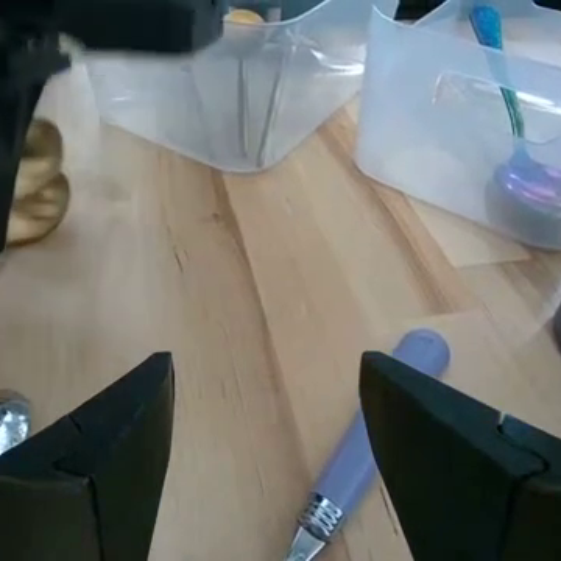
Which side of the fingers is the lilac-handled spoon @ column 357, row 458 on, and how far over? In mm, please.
right: 31
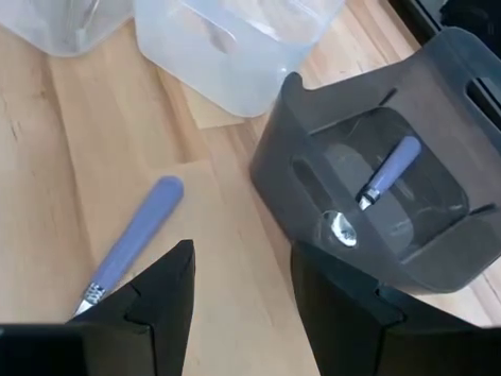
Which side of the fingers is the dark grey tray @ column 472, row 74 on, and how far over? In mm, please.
right: 189
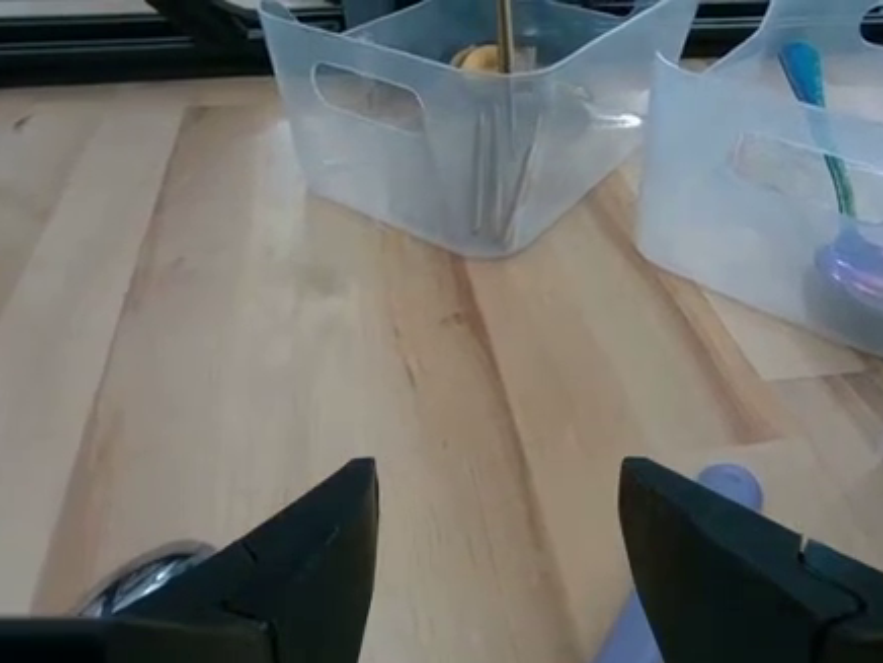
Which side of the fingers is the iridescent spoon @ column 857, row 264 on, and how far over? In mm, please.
right: 132
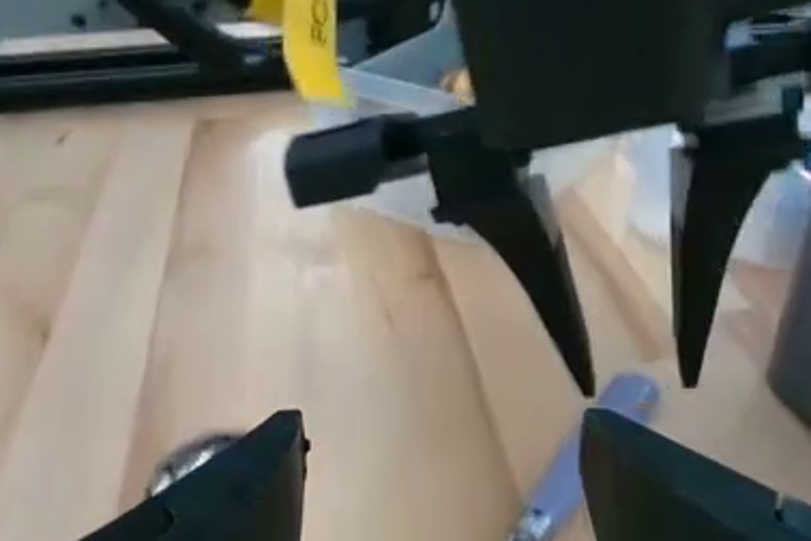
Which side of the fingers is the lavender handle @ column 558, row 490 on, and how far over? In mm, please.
right: 47
